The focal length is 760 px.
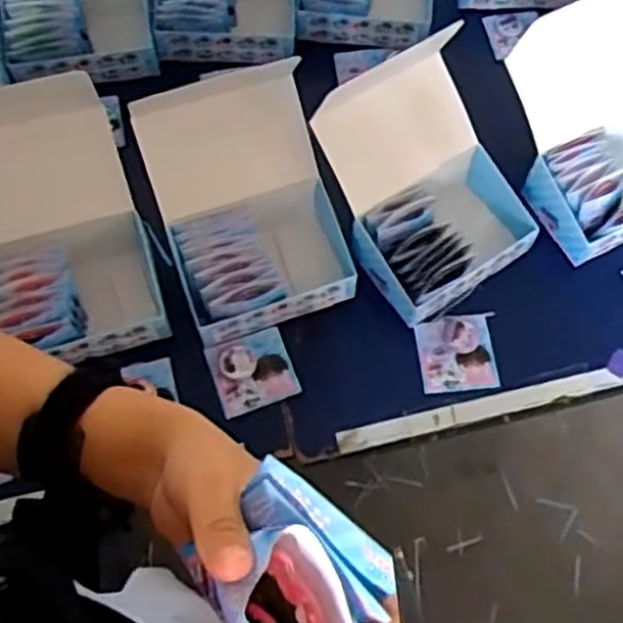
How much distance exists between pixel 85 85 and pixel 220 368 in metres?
0.265

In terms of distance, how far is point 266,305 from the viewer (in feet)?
2.171

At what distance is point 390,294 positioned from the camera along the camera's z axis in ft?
2.291

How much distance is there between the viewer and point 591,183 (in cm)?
70.3

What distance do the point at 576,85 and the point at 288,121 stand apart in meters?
0.286

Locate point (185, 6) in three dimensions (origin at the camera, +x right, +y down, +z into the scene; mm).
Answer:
(-133, -320, 781)

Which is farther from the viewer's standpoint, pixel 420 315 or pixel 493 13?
pixel 493 13

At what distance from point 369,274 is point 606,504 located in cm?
89.4

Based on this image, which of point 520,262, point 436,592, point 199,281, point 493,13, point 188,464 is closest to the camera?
point 188,464

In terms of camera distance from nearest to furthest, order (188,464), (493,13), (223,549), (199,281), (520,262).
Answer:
(223,549)
(188,464)
(199,281)
(520,262)
(493,13)

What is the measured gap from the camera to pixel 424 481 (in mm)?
1406

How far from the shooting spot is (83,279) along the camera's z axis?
28.34 inches

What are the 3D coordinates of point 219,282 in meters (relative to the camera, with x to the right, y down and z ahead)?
(-0.078, -0.025, 0.648)

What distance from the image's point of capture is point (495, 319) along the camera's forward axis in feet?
2.338

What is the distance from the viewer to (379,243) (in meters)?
0.689

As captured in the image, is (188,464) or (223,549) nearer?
(223,549)

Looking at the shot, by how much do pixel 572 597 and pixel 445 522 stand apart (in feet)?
0.785

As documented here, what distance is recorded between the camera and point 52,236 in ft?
2.206

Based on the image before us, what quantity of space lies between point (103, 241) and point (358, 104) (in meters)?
0.261

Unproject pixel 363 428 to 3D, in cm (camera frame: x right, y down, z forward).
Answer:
(4.6, 10.1, 67.5)

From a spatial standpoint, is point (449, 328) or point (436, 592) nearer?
point (449, 328)

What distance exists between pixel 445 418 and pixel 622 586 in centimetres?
83.4

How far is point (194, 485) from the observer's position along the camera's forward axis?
30.3 cm
